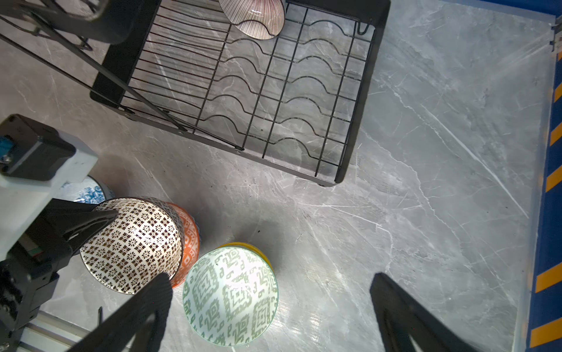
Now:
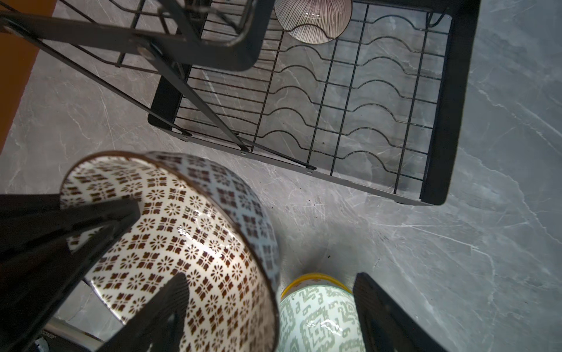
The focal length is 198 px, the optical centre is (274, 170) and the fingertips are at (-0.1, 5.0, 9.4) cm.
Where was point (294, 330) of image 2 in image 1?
[217, 292]
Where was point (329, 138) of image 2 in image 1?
[267, 126]
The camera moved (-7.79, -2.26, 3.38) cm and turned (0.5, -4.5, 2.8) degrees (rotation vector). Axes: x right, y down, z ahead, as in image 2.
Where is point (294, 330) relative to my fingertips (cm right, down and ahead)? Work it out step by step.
Same point in image 1: (217, 292)
Lens distortion: small
With the camera's turn undone = (217, 292) rotated by (-0.5, 4.5, -2.8) degrees = (239, 294)
Shift in x = 239 − 294 = -55 px
Pixels from centre = 239 − 274 = -35 px
Depth = (focal length × move right − pixels from centre × move ahead) ÷ shift = (198 × (-7.79) − (-35) × 3.38) ÷ (-55) = (-1542.42 − (-118.3)) ÷ (-55) = -1424.12 ÷ (-55) = 25.9 cm
Right of the camera ≈ 2.7 cm
Down from the camera ≈ 19.7 cm
Offset = (right, down, depth) − fingertips = (2.7, 19.7, 25.9) − (-0.1, 5.0, 9.4) = (2.8, 14.7, 16.5) cm
Is that point where the fingertips would close? no
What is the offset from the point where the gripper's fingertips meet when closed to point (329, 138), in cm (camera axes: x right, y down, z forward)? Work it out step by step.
Same point in image 1: (267, 126)
Lens distortion: small
With the camera's turn undone = (267, 126) rotated by (-0.5, 4.5, -2.8) degrees = (280, 128)
Shift in x = 280 − 329 = -49 px
Pixels from centre = 280 − 274 = 6 px
Depth = (focal length × move right − pixels from centre × move ahead) ÷ shift = (198 × (-7.79) − 6 × 3.38) ÷ (-49) = (-1542.42 − 20.28) ÷ (-49) = -1562.7 ÷ (-49) = 31.9 cm
Right of the camera ≈ 8.9 cm
Down from the camera ≈ -4.8 cm
Offset = (right, down, depth) − fingertips = (8.9, -4.8, 31.9) − (-0.1, 5.0, 9.4) = (9.0, -9.8, 22.5) cm
Is that point where the fingertips would close? no
